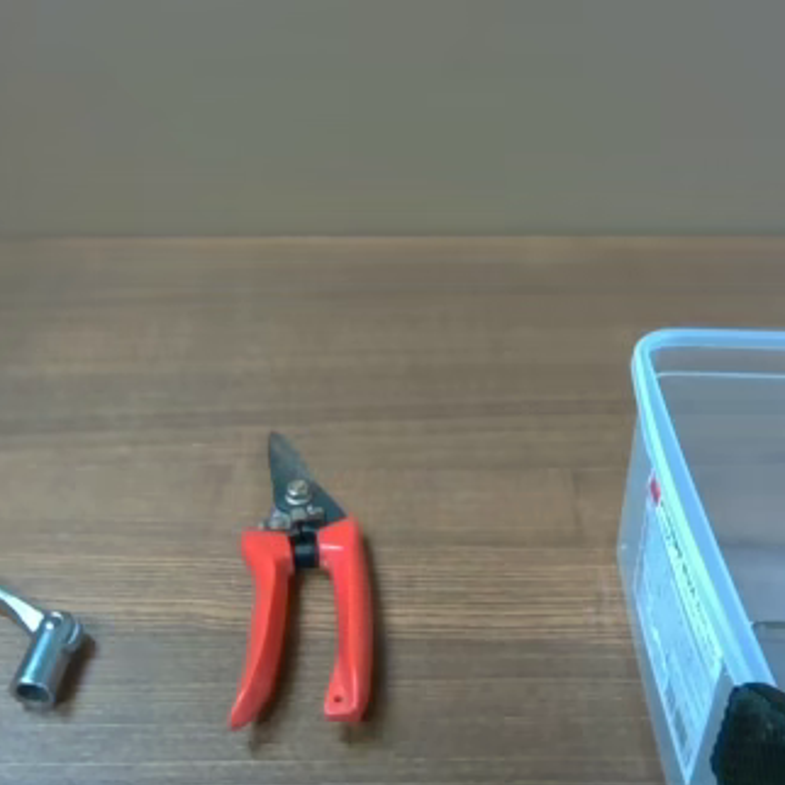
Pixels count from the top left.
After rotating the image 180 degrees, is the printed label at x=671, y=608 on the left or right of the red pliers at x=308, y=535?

left

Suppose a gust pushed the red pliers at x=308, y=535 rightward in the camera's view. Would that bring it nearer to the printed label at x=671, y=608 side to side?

yes

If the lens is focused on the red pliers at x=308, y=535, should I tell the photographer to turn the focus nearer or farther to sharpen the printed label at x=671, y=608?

nearer

